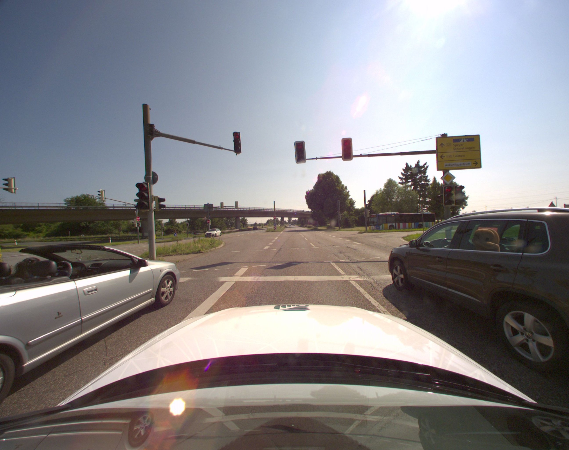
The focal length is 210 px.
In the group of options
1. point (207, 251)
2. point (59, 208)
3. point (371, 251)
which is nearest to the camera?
point (371, 251)

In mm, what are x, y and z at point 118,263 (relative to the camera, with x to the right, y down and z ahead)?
(-2966, 683, 3710)

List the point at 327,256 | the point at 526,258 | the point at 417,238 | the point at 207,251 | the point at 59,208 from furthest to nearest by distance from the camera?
the point at 59,208 → the point at 207,251 → the point at 327,256 → the point at 417,238 → the point at 526,258

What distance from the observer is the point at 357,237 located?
72.8 ft

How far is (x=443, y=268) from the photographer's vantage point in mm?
3359

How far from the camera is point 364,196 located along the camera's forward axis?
3249 centimetres

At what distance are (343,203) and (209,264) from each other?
47163mm

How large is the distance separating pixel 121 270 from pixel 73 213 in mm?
54213

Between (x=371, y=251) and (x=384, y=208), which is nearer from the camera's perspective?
(x=371, y=251)

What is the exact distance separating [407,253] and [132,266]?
5167mm

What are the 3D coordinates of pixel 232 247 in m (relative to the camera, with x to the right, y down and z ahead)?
(-3.86, 1.64, 14.75)

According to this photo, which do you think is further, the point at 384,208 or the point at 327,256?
the point at 384,208

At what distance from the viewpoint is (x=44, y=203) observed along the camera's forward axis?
122 ft

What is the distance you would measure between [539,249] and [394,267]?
2.96 metres

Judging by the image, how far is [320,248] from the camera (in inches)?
520

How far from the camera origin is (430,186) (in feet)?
183

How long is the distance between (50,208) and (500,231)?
5689 cm

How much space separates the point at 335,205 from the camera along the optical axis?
54.2 meters

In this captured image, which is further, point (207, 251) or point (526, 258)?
point (207, 251)

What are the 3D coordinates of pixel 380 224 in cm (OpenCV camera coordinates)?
(1484, 6, 3453)

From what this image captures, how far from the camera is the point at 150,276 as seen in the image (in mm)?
3732

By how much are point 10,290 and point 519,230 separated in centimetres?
528

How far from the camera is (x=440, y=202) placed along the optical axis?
52.3 m
